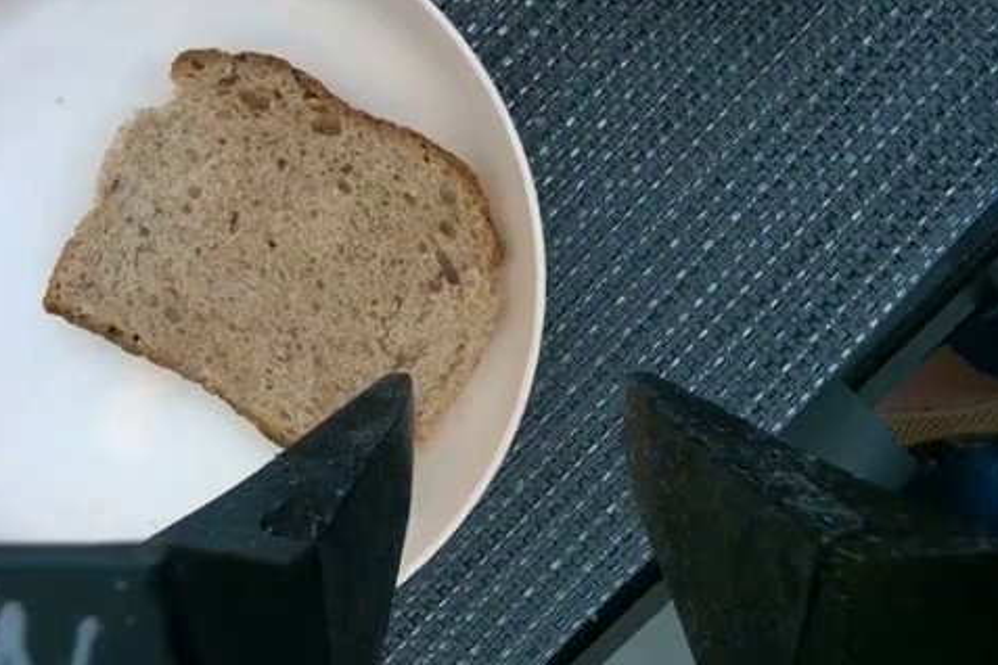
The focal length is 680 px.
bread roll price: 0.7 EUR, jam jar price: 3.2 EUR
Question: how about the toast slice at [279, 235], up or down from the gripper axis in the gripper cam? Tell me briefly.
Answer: Up, in the camera frame.

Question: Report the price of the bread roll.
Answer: 0.7 EUR

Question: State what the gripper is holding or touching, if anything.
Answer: Nothing is held.

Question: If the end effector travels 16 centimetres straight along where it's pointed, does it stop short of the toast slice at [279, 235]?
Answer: no

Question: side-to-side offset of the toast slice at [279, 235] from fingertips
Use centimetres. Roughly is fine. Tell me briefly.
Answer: Approximately 6 centimetres left.

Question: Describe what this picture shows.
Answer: A slice of brown bread lies on a pale round plate on a dark woven surface, with two dark gripper jaws in the foreground.

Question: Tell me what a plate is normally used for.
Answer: It is normally used for serving and holding food.

